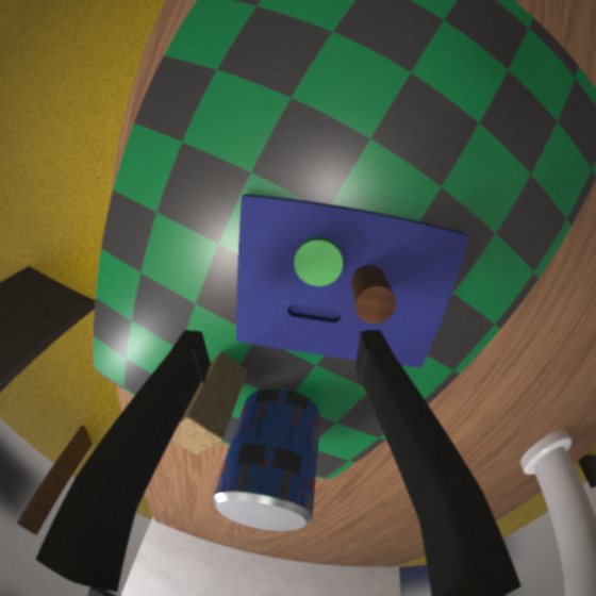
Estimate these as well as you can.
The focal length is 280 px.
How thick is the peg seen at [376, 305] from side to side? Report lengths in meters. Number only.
0.023

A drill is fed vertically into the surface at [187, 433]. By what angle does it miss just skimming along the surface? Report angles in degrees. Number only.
90

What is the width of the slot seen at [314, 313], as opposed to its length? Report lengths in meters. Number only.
0.010

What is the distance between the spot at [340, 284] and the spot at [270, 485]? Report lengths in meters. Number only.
0.140

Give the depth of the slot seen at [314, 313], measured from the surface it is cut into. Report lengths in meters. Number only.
0.007

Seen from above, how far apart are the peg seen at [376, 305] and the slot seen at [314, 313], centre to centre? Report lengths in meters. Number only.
0.044

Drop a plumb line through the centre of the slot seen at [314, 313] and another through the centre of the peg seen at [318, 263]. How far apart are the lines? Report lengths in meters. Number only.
0.040

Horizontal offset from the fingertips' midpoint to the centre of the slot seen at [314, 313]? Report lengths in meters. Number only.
0.020

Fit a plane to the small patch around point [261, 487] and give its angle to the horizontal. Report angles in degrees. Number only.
90

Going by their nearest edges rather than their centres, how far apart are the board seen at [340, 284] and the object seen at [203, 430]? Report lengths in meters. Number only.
0.025

